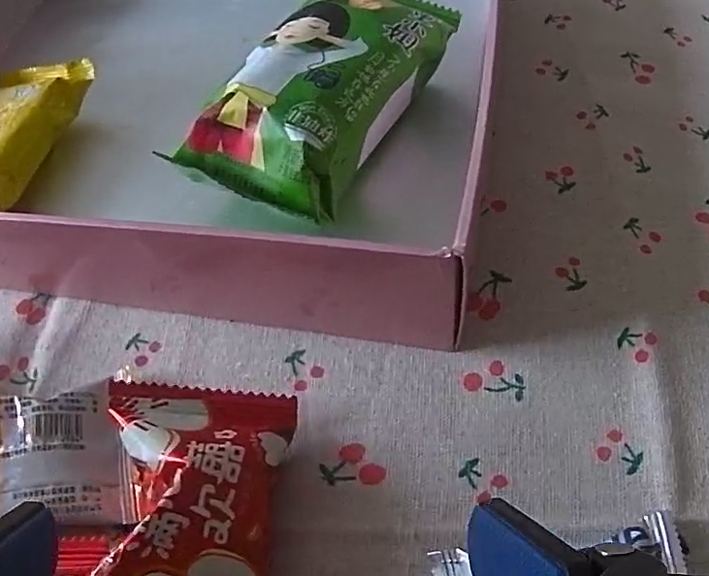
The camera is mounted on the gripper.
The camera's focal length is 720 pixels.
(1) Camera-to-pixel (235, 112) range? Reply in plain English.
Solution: That's 21.2 cm.
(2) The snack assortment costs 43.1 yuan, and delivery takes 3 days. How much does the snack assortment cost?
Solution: It costs 43.1 yuan.
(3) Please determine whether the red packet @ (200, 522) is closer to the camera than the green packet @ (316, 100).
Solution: Yes.
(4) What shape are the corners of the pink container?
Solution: The visible corner is square, where two straight sides meet.
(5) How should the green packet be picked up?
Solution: Grip it gently around the middle so the wrapper and its contents don't get crushed.
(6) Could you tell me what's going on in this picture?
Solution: Several colourful wrapped packets sit in and around an open pink box on a patterned tablecloth, with the blue tips of a gripper at the bottom edge.
